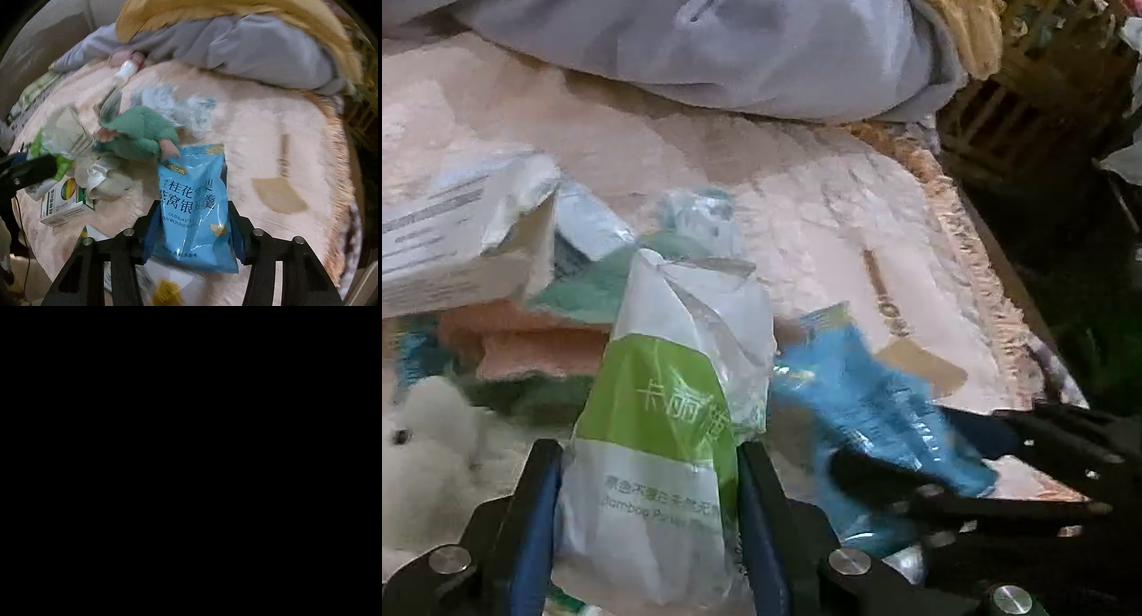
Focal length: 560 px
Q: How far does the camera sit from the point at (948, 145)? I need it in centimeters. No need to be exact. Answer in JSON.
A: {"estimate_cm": 122}
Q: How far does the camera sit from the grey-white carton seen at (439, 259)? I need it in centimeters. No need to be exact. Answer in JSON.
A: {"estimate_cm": 15}
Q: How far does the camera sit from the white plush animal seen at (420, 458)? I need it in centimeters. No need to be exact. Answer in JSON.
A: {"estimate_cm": 13}
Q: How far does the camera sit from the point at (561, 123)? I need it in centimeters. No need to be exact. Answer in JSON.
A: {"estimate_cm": 32}
